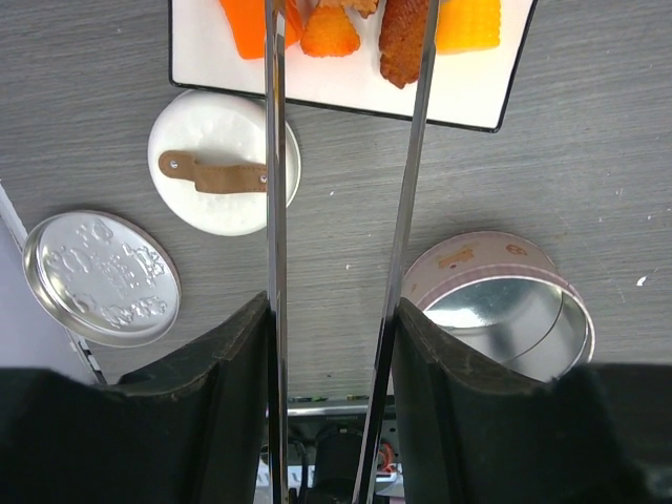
From the camera's view, to which side is the gripper displaced from the white lid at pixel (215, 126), left or right?
right
To back away from the white lid, should the gripper move toward the right or left side of the image?
right
